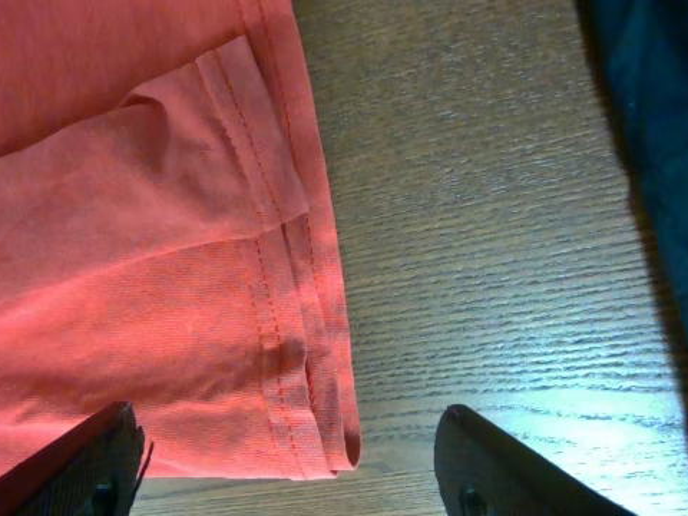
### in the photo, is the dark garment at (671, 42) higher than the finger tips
yes

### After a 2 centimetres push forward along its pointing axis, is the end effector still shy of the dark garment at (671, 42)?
yes

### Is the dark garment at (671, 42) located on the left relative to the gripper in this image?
no

